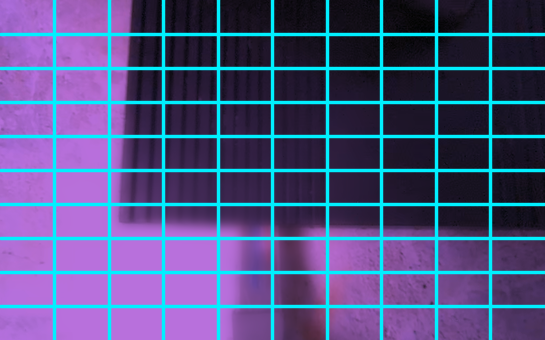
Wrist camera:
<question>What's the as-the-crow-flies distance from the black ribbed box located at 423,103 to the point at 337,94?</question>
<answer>21 mm</answer>
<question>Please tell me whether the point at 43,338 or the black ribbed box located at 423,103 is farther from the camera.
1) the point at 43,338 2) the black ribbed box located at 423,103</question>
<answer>1</answer>
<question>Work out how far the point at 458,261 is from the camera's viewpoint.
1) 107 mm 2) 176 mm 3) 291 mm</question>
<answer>1</answer>
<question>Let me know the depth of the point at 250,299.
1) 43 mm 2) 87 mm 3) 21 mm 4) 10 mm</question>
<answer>2</answer>
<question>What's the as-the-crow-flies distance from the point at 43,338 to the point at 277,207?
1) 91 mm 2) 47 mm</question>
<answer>1</answer>
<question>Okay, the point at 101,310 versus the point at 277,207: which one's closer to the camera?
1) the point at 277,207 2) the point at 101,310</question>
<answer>1</answer>
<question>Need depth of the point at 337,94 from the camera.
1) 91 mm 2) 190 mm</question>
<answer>1</answer>
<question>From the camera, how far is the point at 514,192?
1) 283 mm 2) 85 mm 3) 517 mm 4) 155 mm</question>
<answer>2</answer>
